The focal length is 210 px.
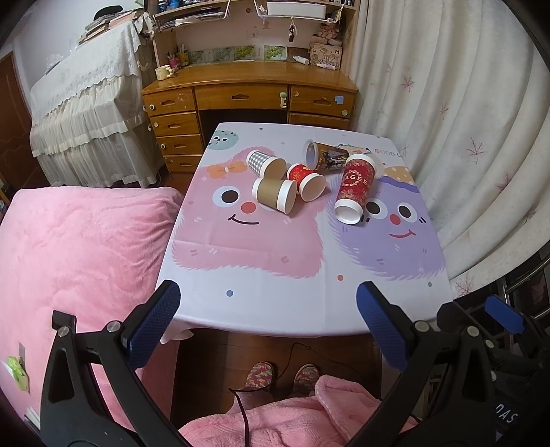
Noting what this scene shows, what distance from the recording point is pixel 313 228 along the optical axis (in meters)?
0.487

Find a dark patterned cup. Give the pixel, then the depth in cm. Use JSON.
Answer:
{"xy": [323, 156], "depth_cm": 53.3}

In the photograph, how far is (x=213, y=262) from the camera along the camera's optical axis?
432 millimetres

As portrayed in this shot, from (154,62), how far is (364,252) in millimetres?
1873

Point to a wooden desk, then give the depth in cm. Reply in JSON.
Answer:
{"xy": [247, 89], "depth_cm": 105.0}

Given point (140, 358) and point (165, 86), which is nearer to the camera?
point (140, 358)

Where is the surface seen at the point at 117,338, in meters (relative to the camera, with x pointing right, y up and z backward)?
(-0.061, -0.048, -0.057)

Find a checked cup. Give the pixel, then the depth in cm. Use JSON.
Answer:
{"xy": [265, 164], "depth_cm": 52.1}

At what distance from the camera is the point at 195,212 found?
0.514m

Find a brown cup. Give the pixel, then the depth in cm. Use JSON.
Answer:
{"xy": [273, 194], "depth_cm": 47.1}

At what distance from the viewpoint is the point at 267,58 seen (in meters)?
1.362

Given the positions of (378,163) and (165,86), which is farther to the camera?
(165,86)

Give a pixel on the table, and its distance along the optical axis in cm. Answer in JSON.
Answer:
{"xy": [275, 285], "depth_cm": 40.6}

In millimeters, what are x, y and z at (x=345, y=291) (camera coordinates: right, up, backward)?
(156, -152, -398)

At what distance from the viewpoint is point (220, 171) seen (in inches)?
23.85

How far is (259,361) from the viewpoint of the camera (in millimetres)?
848

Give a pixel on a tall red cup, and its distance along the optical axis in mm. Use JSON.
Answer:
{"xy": [354, 187], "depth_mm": 468}

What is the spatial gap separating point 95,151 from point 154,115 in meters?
0.795

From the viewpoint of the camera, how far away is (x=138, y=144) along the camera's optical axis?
1.353 meters

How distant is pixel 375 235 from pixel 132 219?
2.551ft

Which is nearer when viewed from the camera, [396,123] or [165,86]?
[396,123]

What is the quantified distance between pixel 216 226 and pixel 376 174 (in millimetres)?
513

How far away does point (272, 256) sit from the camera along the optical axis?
445 millimetres
